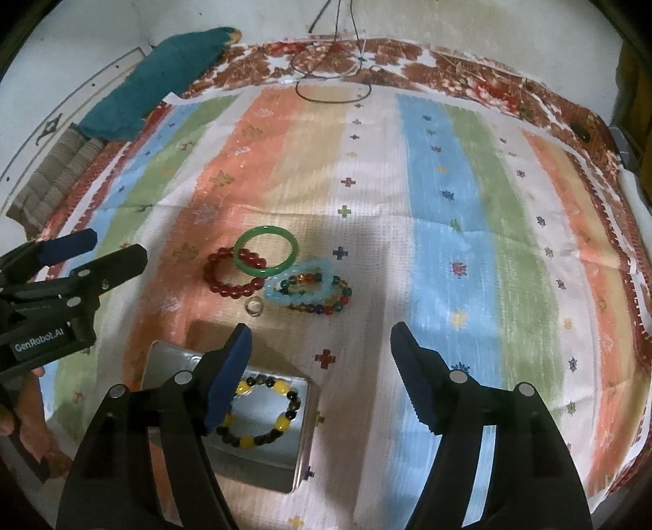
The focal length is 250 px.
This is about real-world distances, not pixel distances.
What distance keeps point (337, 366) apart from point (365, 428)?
0.066 m

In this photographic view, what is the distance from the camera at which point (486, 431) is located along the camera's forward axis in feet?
0.560

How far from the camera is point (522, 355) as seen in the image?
0.669 ft

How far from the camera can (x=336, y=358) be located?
0.738ft

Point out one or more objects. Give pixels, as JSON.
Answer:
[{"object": "multicoloured bead bracelet", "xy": [326, 300]}, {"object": "yellow-and-black bead bracelet", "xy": [261, 412]}, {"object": "small clear ring", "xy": [254, 307]}]

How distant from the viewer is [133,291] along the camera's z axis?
0.256 metres

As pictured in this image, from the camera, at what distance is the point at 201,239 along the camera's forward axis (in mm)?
292

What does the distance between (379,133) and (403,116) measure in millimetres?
94

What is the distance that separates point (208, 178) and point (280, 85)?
361mm

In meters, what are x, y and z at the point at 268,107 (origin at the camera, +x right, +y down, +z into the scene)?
(-0.119, -0.335, 0.441)

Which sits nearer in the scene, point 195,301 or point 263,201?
point 195,301

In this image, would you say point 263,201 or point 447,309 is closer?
point 447,309

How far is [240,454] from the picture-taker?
17.7 cm

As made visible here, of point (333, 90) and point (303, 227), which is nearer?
point (303, 227)

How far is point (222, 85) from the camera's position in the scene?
1.806 feet

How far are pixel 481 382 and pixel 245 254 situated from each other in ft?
0.966

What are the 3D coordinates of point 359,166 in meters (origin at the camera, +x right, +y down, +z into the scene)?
(0.049, -0.146, 0.341)

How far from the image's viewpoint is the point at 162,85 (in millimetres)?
493
